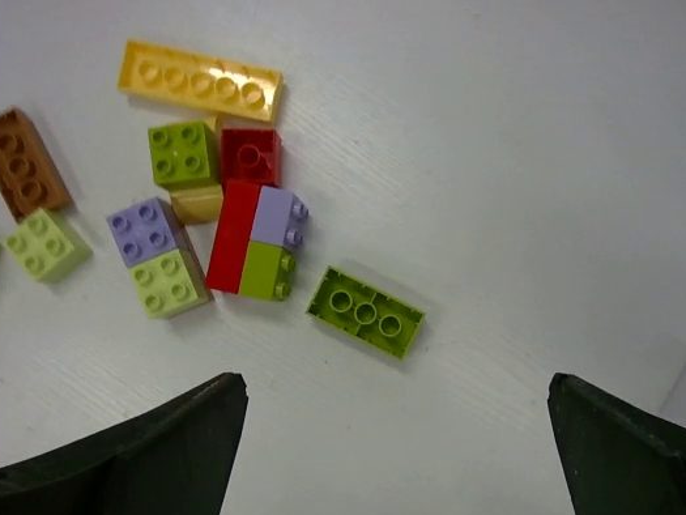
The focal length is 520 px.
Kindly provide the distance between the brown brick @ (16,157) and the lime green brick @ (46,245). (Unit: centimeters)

5.9 centimetres

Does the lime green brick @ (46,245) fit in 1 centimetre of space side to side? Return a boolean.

false

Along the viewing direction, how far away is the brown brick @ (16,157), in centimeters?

30.3 centimetres

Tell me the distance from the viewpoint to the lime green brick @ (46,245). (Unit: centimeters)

29.5 centimetres

